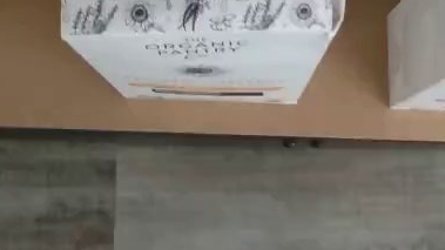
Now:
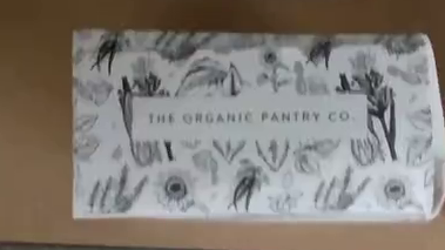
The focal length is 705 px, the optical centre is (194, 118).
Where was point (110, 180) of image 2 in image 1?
[89, 8]
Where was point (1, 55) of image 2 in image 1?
out of view
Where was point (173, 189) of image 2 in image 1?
[137, 14]
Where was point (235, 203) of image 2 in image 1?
[184, 24]
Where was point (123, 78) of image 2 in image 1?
out of view
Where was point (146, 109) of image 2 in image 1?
out of view
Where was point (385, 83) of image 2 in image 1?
out of view
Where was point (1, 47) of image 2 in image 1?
out of view
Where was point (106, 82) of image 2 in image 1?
out of view
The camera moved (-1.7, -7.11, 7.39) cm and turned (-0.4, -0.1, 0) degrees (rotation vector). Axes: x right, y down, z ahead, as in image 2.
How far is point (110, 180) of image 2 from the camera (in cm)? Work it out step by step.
Same point in image 1: (89, 8)
Lens distortion: small
Without the rotation = (89, 8) rotated by (0.4, 0.1, 0) degrees = (90, 3)
Shift in y = 3 - 180 = -177 px
Pixels from centre = 3 - 118 = -115 px
Depth = (focal length * move down - pixels from centre * move ahead) / shift = (705 * (-7.11) - (-115) * 7.39) / (-177) = (-5012.55 - (-849.85)) / (-177) = -4162.7 / (-177) = 23.5 cm
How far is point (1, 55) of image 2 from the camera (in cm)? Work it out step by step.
Same point in image 1: out of view, so can't triangulate
Depth by eye ~ 43.3 cm
